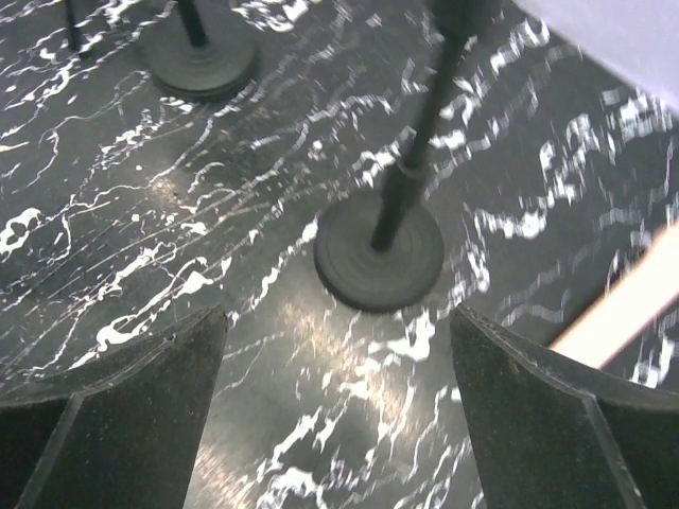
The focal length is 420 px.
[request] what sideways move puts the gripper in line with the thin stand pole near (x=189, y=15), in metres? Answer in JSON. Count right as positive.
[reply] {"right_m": -0.13}
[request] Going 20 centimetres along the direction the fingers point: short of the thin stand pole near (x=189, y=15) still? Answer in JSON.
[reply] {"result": true}
